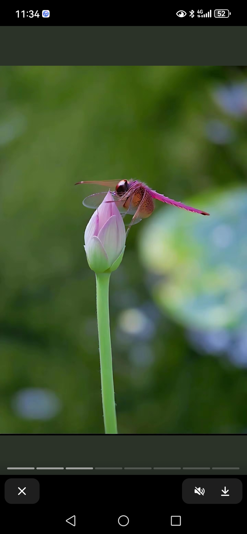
Grasp planning: width of the pink lotus bud?
About 1.6 centimeters.
Next: overall length of the dragonfly.
About 5.9 centimeters.
What is the longest dimension of the pink lotus bud?
About 3.2 centimeters.
How far from the green flower stem seen at <106, 352> is the pink lotus bud seen at <105, 237>?
About 4.6 centimeters.
How far away does the dragonfly sit from the point where this was shot?
About 24.5 centimeters.
